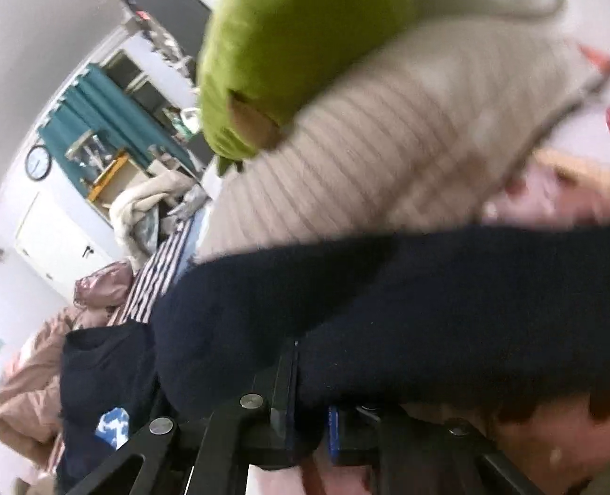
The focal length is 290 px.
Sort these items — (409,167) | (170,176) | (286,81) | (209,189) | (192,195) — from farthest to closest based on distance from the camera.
(170,176) > (192,195) > (209,189) > (286,81) > (409,167)

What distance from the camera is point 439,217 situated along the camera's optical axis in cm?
16.2

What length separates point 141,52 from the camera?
86.57 inches

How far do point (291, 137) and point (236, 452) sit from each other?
0.637 feet

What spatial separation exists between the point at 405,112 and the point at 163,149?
9.648 feet

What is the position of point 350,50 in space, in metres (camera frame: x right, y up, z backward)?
(0.033, 0.147, -0.176)

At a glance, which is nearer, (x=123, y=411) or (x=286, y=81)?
(x=286, y=81)

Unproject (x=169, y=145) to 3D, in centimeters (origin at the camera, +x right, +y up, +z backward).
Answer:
(-134.1, 105.0, -254.7)

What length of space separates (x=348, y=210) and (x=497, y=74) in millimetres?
149

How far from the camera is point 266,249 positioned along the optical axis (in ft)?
0.579

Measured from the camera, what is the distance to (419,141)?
0.153 meters

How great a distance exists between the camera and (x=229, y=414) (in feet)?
0.225

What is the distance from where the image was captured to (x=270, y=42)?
0.531 feet

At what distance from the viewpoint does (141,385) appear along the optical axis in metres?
0.284

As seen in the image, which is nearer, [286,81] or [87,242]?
[286,81]

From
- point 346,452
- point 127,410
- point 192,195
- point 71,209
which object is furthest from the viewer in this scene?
point 71,209

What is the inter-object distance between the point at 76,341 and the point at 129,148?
2729 mm

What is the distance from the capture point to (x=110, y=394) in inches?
12.86

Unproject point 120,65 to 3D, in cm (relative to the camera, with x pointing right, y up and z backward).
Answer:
(-197.2, 204.4, -220.1)

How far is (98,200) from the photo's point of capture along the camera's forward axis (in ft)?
8.026

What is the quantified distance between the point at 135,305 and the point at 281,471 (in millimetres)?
897

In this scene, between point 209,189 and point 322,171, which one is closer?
point 322,171

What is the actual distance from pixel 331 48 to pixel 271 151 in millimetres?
92
